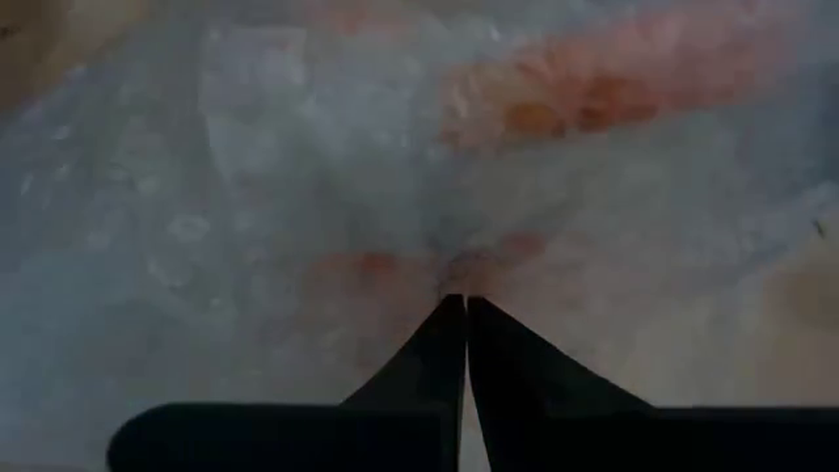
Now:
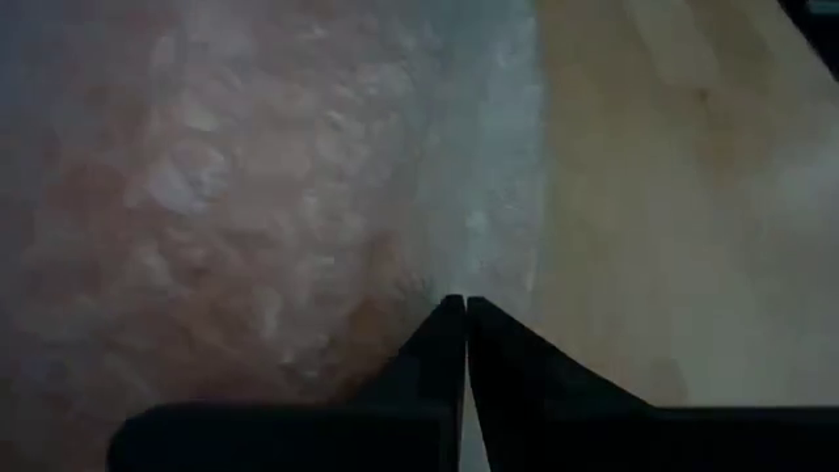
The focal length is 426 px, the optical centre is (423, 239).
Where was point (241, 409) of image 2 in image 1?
on the gripper
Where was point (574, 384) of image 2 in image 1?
on the gripper
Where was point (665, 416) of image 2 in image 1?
on the gripper
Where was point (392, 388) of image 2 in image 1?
on the gripper
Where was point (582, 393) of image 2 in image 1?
on the gripper
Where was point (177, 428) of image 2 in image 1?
on the gripper
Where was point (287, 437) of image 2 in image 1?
on the gripper
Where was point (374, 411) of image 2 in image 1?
on the gripper
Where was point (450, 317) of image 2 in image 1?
on the gripper
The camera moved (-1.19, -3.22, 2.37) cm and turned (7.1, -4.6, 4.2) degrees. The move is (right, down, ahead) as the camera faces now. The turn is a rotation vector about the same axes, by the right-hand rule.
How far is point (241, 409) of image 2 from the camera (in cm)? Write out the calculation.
Match in image 1: it moves with the camera, so can't triangulate
Estimated depth ≈ 3.4 cm
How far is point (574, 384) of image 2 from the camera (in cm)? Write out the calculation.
Match in image 1: it moves with the camera, so can't triangulate
Estimated depth ≈ 6.2 cm
